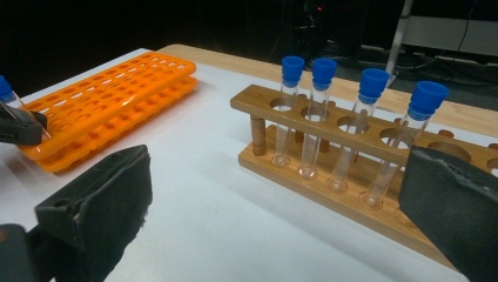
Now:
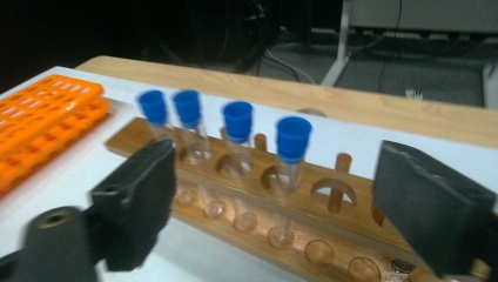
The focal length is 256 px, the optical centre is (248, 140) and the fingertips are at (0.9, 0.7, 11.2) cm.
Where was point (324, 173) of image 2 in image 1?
[437, 137]
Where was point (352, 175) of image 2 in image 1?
[464, 142]
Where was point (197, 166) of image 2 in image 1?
[320, 122]
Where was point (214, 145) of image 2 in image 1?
[331, 109]
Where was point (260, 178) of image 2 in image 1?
[378, 135]
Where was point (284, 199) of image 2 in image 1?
[404, 151]
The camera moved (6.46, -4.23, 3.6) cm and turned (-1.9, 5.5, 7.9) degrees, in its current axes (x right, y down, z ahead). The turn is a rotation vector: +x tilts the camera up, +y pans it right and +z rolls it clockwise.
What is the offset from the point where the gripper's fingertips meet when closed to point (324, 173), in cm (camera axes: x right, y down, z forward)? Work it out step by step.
In image 1: (437, 137)
Lens distortion: small
Corrected for the turn = (437, 137) rotated by (1.9, -5.5, -7.9) degrees = (399, 106)
Shift in x = 399 - 324 = 75 px
Pixels from centre = 399 - 248 = 151 px
Depth = (focal length · move right - pixels from centre · move ahead) / shift = (256 · 6.46 - 151 · 3.6) / 75 = (1653.76 - 543.6) / 75 = 1110.16 / 75 = 14.8 cm
Right of the camera = (x - centre x) · depth / focal length = (324 - 248) · 14.8 / 256 = 4.4 cm
Down from the camera = (y - centre y) · depth / focal length = (173 - 140) · 14.8 / 256 = 1.9 cm
From the fingertips = (right, down, depth) - fingertips = (4.4, 1.9, 14.8) - (0.9, 0.7, 11.2) = (3.5, 1.2, 3.6) cm
Would closing now pinch that exact spot? no
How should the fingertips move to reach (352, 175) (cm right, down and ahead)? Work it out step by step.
In image 1: (464, 142)
Lens distortion: small
Corrected for the turn = (464, 142) rotated by (1.9, -5.5, -7.9) degrees = (423, 108)
Shift in x = 423 - 352 = 71 px
Pixels from centre = 423 - 248 = 175 px
Depth = (focal length · move right - pixels from centre · move ahead) / shift = (256 · 6.46 - 175 · 3.6) / 71 = (1653.76 - 630) / 71 = 1023.76 / 71 = 14.4 cm
Right of the camera = (x - centre x) · depth / focal length = (352 - 248) · 14.4 / 256 = 5.9 cm
Down from the camera = (y - centre y) · depth / focal length = (175 - 140) · 14.4 / 256 = 2.0 cm
From the fingertips = (right, down, depth) - fingertips = (5.9, 2.0, 14.4) - (0.9, 0.7, 11.2) = (5.0, 1.3, 3.2) cm
Would closing now pinch that exact spot? no
